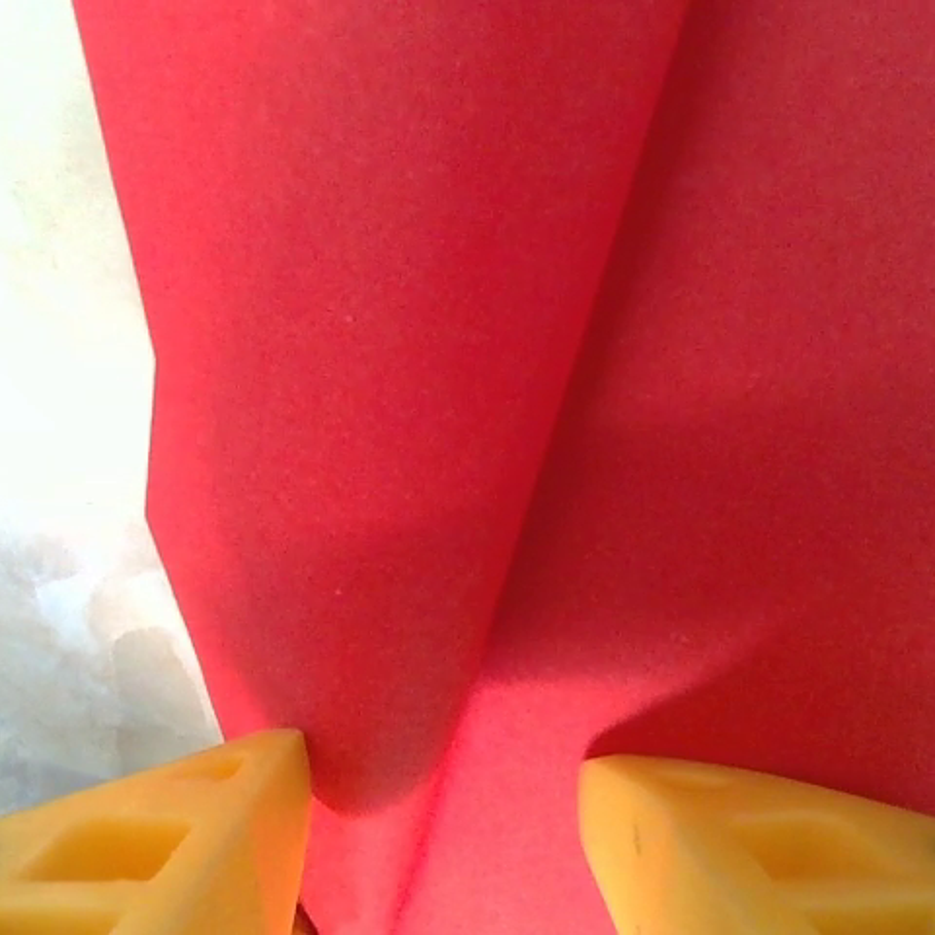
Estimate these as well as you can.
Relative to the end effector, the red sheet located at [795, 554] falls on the right.
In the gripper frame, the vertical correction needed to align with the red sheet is 4 centimetres up.
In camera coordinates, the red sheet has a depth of 6 centimetres.
